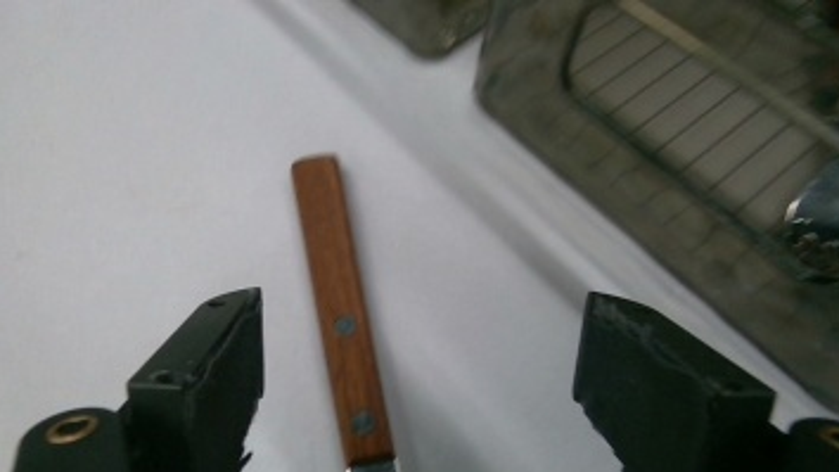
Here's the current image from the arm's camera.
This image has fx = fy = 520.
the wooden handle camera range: 5.8 inches
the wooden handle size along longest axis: 3.7 inches
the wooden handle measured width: 0.5 inches
